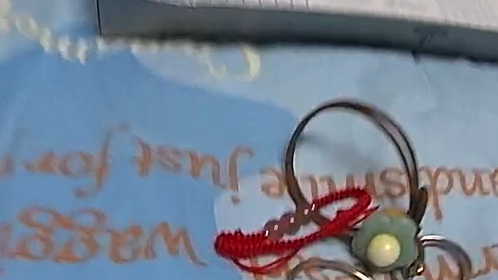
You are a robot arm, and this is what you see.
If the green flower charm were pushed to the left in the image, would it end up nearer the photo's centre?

Yes.

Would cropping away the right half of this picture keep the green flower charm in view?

No.

